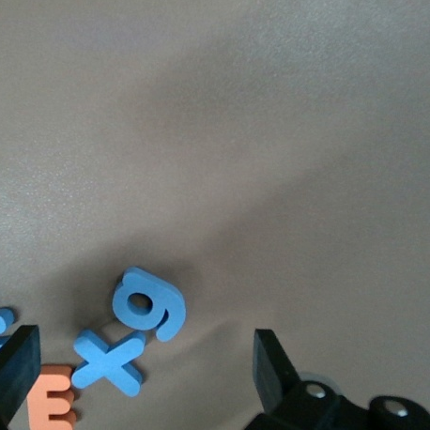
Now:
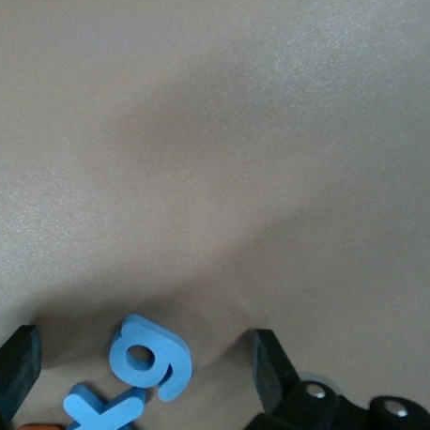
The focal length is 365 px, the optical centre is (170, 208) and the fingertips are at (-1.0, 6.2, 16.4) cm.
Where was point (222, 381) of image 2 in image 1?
[214, 325]
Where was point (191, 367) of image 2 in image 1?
[185, 312]
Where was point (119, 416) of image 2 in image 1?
[122, 355]
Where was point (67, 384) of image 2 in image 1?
[76, 328]
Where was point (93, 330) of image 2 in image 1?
[98, 280]
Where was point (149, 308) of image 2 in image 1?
[148, 259]
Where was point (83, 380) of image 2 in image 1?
[90, 325]
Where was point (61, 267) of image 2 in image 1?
[67, 225]
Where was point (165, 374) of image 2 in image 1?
[162, 318]
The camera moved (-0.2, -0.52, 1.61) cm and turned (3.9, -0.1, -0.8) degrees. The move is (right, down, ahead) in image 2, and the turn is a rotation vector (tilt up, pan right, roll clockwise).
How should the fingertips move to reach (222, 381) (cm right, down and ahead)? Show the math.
Same point in image 1: (214, 325)
Lens distortion: small
Corrected for the turn = (214, 325) rotated by (-3.9, 0.1, 0.8) degrees = (214, 354)
Parallax in y = 354 - 381 = -27 px
Pixels from centre = 354 - 208 = 146 px
Depth = (focal length * move down - pixels from centre * move ahead) / parallax = (365 * (-0.52) - 146 * 1.61) / (-27) = (-189.8 - 235.06) / (-27) = -424.86 / (-27) = 15.7 cm
Right of the camera = (x - centre x) * depth / focal length = (222 - 170) * 15.7 / 365 = 2.2 cm
Down from the camera = (y - centre y) * depth / focal length = (381 - 208) * 15.7 / 365 = 7.4 cm
Offset = (right, down, depth) - fingertips = (2.2, 7.4, 15.7) - (-1.0, 6.2, 16.4) = (3.2, 1.2, -0.7) cm
Between the fingers? maybe
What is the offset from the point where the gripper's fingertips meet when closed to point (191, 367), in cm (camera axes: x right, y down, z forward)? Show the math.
Same point in image 1: (185, 312)
Lens distortion: small
Corrected for the turn = (185, 312) rotated by (-3.9, 0.1, 0.8) degrees = (184, 340)
Parallax in y = 340 - 367 = -27 px
Pixels from centre = 340 - 208 = 132 px
Depth = (focal length * move down - pixels from centre * move ahead) / parallax = (365 * (-0.52) - 132 * 1.61) / (-27) = (-189.8 - 212.52) / (-27) = -402.32 / (-27) = 14.9 cm
Right of the camera = (x - centre x) * depth / focal length = (191 - 170) * 14.9 / 365 = 0.9 cm
Down from the camera = (y - centre y) * depth / focal length = (367 - 208) * 14.9 / 365 = 6.5 cm
Offset = (right, down, depth) - fingertips = (0.9, 6.5, 14.9) - (-1.0, 6.2, 16.4) = (1.9, 0.3, -1.5) cm
Between the fingers? yes
